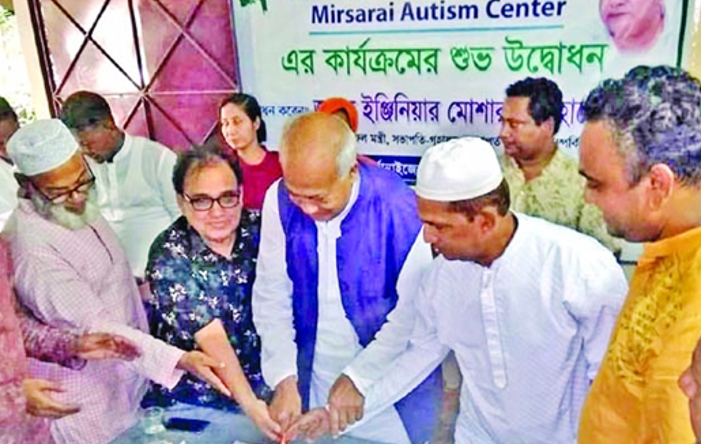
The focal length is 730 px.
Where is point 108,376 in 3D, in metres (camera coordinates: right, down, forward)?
(-0.60, 0.38, 1.78)

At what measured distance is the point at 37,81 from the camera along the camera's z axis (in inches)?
69.9

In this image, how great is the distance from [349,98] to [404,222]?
0.30 meters

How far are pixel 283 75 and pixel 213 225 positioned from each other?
0.38 meters

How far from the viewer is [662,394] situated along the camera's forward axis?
112cm

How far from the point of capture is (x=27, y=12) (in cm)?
180

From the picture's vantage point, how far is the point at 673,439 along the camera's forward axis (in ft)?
3.56

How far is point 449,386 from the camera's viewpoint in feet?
5.13

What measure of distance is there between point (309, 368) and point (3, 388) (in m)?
0.71

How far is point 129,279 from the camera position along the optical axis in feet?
5.78

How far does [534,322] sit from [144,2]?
1145 millimetres

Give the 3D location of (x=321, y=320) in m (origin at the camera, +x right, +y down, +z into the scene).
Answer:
(-0.07, 0.23, 1.65)

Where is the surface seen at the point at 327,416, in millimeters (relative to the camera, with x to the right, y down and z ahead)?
(-54, 451, 1671)

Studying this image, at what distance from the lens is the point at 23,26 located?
5.96 ft

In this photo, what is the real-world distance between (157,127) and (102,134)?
13 cm

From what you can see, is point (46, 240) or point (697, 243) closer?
point (697, 243)

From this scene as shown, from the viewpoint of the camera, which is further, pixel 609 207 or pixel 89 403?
pixel 89 403

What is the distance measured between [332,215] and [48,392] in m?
0.83

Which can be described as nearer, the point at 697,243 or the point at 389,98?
the point at 697,243

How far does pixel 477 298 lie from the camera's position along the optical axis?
4.82 ft

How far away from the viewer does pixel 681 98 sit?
1133 millimetres
